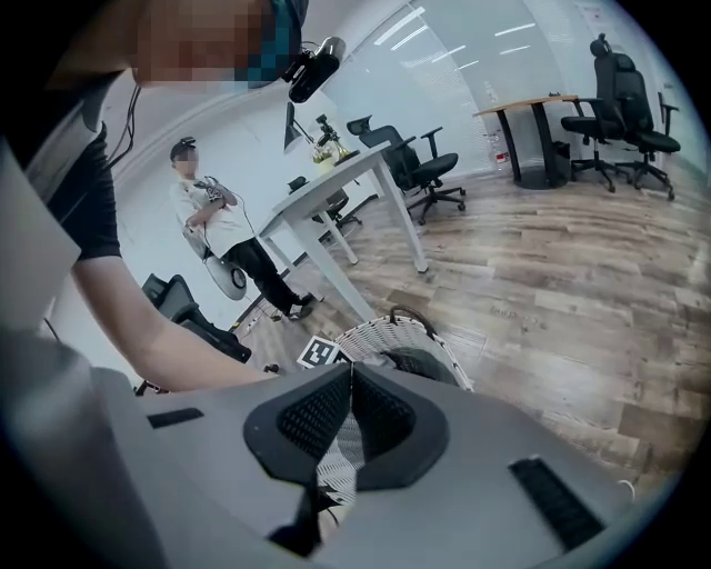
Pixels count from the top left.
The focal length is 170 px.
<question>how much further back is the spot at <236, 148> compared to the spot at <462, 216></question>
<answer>Around 0.64 m, I think.</answer>
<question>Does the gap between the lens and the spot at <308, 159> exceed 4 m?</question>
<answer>no</answer>
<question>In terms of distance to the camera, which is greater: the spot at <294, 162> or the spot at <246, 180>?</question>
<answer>That's the spot at <294, 162>.</answer>
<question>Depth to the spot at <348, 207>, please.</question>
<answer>Close to 3.12 m.</answer>
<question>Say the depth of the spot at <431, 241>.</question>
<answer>1.23 m.</answer>
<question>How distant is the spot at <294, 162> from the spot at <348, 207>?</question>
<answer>Roughly 1.27 m in a straight line.</answer>
